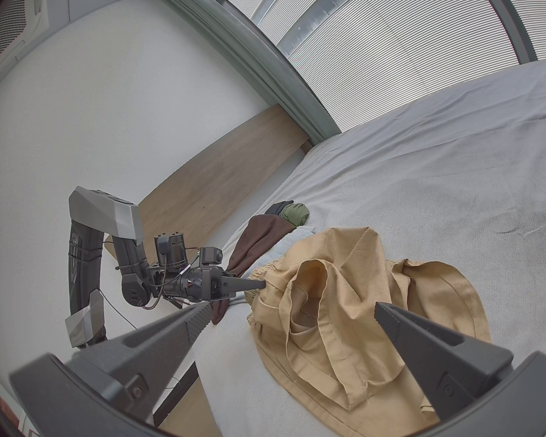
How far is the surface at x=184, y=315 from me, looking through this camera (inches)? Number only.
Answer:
3
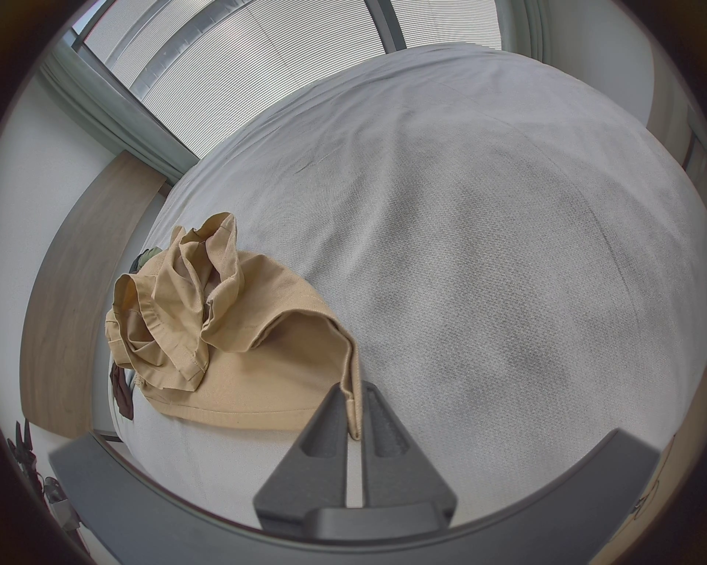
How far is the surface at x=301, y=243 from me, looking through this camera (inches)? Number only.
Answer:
7
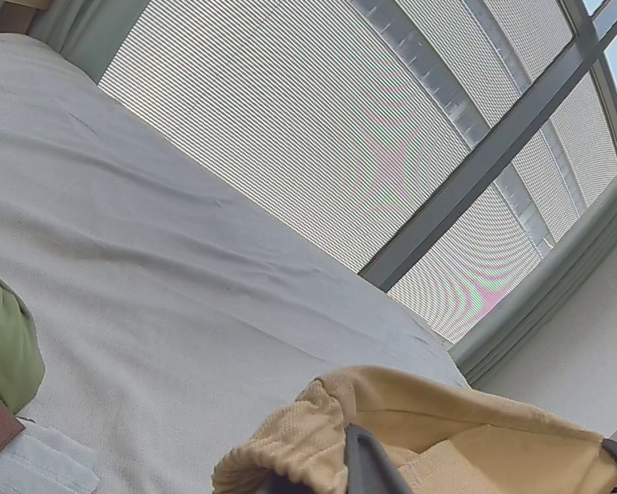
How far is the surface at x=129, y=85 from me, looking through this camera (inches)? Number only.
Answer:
38
